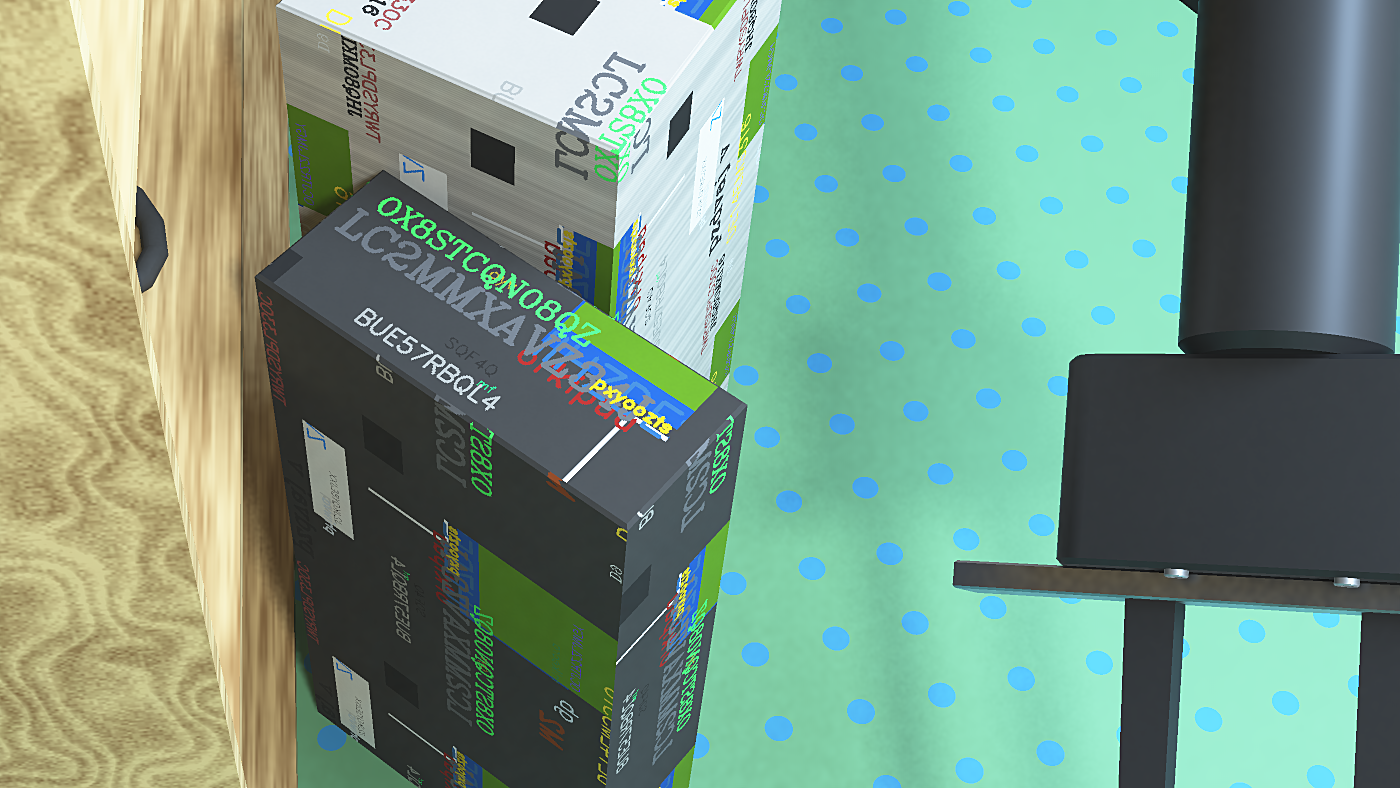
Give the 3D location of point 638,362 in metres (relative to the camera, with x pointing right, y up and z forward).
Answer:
(-0.012, 0.006, 0.417)

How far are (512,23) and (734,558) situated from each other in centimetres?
22.5

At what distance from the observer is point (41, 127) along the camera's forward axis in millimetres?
249

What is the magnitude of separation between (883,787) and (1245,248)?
0.20m

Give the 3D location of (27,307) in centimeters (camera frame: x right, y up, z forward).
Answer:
(-8.6, 1.1, 27.5)

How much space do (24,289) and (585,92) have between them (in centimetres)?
16.0

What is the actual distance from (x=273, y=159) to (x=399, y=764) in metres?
0.22

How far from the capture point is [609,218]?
41.9 cm

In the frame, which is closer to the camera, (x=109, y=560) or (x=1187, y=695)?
(x=109, y=560)

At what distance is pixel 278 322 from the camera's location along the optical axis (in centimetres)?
43.1

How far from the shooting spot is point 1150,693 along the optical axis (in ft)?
1.45

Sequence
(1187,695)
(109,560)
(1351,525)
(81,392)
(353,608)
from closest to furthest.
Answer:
(81,392), (109,560), (1351,525), (353,608), (1187,695)

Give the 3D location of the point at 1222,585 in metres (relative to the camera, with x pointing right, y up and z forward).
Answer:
(0.106, -0.039, 0.435)

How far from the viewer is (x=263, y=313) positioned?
0.43 m

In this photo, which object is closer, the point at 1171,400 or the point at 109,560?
the point at 109,560

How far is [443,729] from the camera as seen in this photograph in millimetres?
519

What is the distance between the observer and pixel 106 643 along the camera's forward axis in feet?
1.12

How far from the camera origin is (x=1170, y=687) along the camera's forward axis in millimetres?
440

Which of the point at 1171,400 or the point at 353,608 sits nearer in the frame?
the point at 1171,400

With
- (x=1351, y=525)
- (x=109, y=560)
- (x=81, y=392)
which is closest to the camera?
(x=81, y=392)

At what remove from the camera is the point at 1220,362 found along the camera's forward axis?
0.44 meters

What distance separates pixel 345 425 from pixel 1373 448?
0.20 m

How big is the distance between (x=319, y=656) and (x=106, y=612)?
20.8 cm
